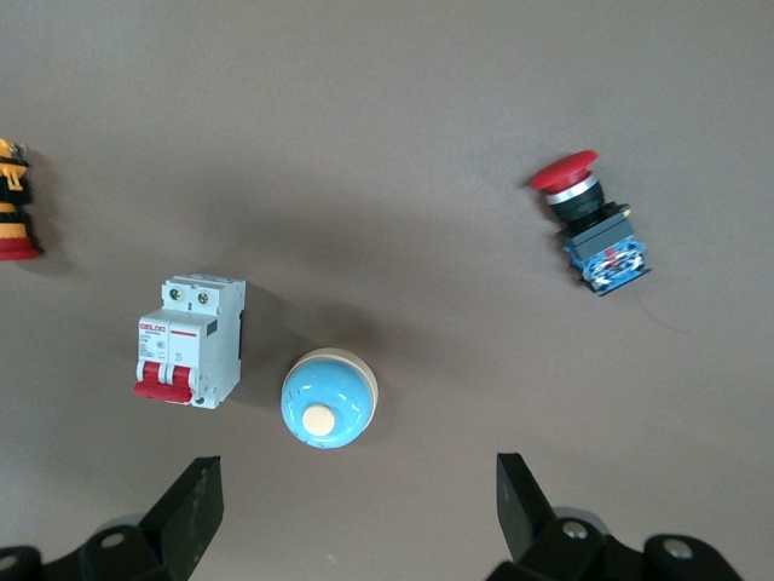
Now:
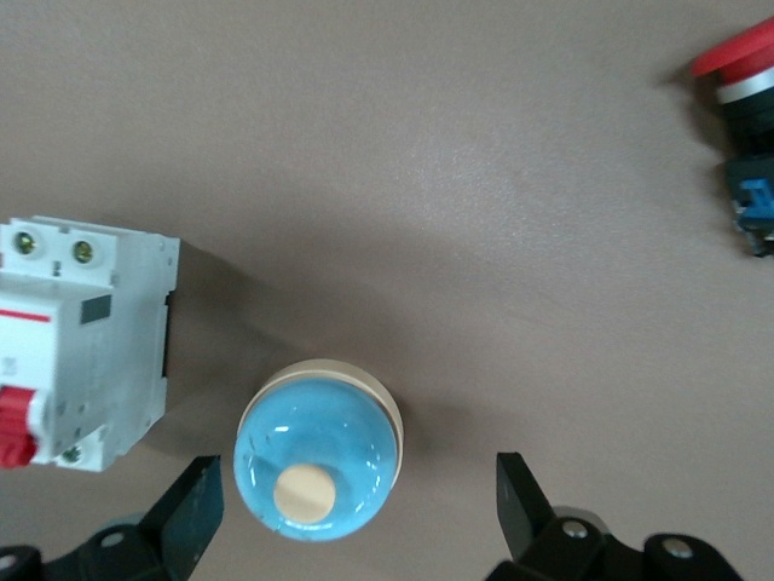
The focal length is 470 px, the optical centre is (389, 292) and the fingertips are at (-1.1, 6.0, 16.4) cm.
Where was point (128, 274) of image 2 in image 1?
[224, 307]
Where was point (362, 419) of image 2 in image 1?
[351, 383]
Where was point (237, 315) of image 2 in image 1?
[279, 322]
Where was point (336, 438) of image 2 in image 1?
[336, 392]
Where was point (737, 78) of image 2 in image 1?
[554, 192]
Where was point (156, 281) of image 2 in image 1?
[235, 307]
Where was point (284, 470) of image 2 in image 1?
[308, 408]
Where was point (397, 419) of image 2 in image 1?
[373, 383]
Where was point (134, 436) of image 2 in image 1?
[227, 391]
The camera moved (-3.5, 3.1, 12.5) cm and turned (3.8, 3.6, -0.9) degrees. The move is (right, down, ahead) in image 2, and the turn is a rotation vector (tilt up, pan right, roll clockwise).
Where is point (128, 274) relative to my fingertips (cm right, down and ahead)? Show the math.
Same point in image 1: (224, 307)
Lens distortion: small
With the camera's turn undone = (224, 307) rotated by (-3.8, -3.6, 0.9) degrees = (189, 336)
Disparity in y = 336 - 274 = 62 px
Pixels from centre = 336 - 292 = 44 px
Depth = (focal length · move down - pixels from centre · move ahead) / disparity = (470 · 3.1 - 44 · 12.5) / 62 = (1457 - 550) / 62 = 907 / 62 = 14.6 cm
Right of the camera = (x - centre x) · depth / focal length = (128 - 389) · 14.6 / 470 = -8.1 cm
Down from the camera = (y - centre y) · depth / focal length = (274 - 292) · 14.6 / 470 = -0.6 cm
From the fingertips = (right, down, depth) - fingertips = (-8.1, -0.6, 14.6) - (-1.1, 6.0, 16.4) = (-7.0, -6.6, -1.8) cm
Between the fingers? no
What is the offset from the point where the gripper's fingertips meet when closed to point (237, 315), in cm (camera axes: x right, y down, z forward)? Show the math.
Same point in image 1: (279, 322)
Lens distortion: small
With the camera's turn undone = (279, 322) rotated by (-3.8, -3.6, 0.9) degrees = (246, 352)
Disparity in y = 352 - 315 = 37 px
Pixels from centre = 352 - 292 = 60 px
Depth = (focal length · move down - pixels from centre · move ahead) / disparity = (470 · 3.1 - 60 · 12.5) / 37 = (1457 - 750) / 37 = 707 / 37 = 19.1 cm
Right of the camera = (x - centre x) · depth / focal length = (237 - 389) · 19.1 / 470 = -6.2 cm
Down from the camera = (y - centre y) · depth / focal length = (315 - 292) · 19.1 / 470 = 0.9 cm
From the fingertips = (right, down, depth) - fingertips = (-6.2, 0.9, 19.1) - (-1.1, 6.0, 16.4) = (-5.1, -5.1, 2.7) cm
Between the fingers? no
